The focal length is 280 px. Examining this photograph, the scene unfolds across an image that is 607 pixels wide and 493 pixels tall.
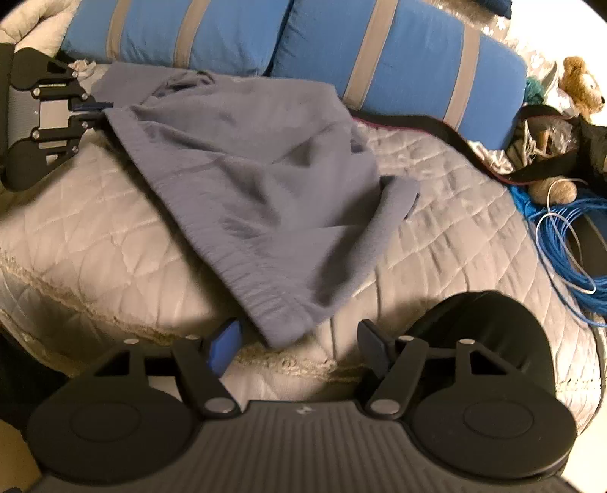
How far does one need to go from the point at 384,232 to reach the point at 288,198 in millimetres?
78

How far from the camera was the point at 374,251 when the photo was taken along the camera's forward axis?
0.19 m

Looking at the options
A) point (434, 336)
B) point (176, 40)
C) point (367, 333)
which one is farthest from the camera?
point (176, 40)

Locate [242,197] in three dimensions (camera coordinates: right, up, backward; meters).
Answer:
(-0.048, 0.047, -0.218)

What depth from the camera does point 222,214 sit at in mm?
206

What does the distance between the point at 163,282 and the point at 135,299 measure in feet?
0.08

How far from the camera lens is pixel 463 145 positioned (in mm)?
493

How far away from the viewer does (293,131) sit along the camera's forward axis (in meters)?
0.28

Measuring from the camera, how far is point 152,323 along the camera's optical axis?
0.16 metres

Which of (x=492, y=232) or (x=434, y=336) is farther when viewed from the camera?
(x=492, y=232)

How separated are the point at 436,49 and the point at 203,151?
54.5cm

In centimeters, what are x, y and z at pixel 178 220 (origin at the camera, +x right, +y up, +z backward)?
(-9.1, 2.7, -19.3)

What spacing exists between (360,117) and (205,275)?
447 millimetres

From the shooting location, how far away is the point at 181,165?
226mm

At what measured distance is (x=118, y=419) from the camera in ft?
0.14

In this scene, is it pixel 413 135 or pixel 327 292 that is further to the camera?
pixel 413 135

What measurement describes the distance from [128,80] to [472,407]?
495 millimetres

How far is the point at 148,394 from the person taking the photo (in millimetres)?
54

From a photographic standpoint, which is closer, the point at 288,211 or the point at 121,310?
the point at 121,310

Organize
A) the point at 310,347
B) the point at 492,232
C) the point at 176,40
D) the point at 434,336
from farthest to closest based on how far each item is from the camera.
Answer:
the point at 176,40 > the point at 492,232 > the point at 310,347 > the point at 434,336

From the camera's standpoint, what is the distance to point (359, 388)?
0.607ft

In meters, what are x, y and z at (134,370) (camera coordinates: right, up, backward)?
(-0.047, -0.032, -0.065)

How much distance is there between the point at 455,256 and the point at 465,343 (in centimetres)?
20.6
